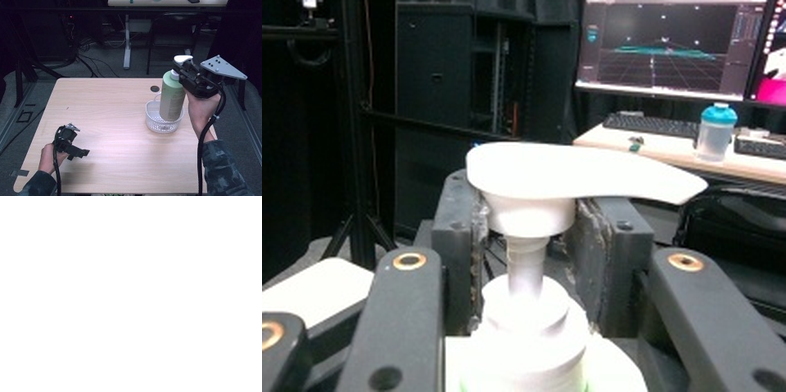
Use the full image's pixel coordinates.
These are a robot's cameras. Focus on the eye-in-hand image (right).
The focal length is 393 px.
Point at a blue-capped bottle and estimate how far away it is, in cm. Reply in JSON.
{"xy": [716, 135], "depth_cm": 109.2}
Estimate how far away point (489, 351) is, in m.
0.092
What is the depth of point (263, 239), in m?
1.479
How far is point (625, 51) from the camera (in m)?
1.488
